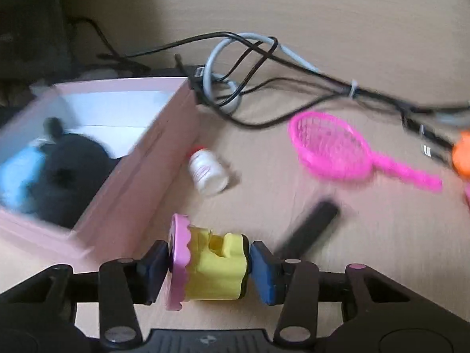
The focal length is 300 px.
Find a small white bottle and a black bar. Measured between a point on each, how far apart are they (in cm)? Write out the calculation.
Small white bottle: pixel (208, 171), depth ≈ 24.0 cm
Black bar: pixel (311, 227), depth ≈ 19.9 cm
Difference across the image ≈ 8.3 cm
Depth difference = 24.0 − 19.9 = 4.1 cm
Straight-line distance = √(difference across the image² + depth difference²) = √(8.3² + 4.1²) = 9.3 cm
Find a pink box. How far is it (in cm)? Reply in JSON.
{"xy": [141, 195], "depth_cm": 21.1}
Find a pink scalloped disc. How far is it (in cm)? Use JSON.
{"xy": [178, 266], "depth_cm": 11.2}
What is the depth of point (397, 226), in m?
0.20
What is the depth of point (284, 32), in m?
0.31
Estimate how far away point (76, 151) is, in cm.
21.0
